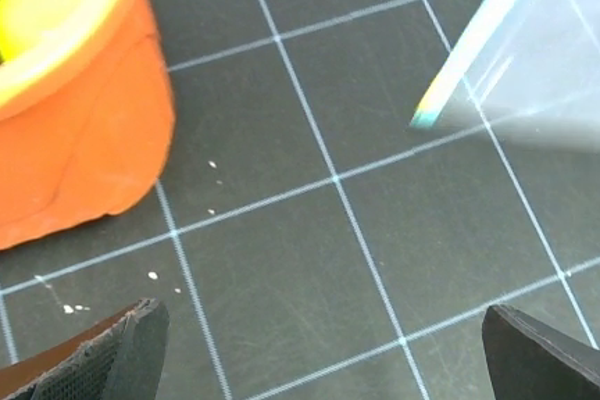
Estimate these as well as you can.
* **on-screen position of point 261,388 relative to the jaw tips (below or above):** below
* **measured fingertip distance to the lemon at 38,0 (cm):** 22.6
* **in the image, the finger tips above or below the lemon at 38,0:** below
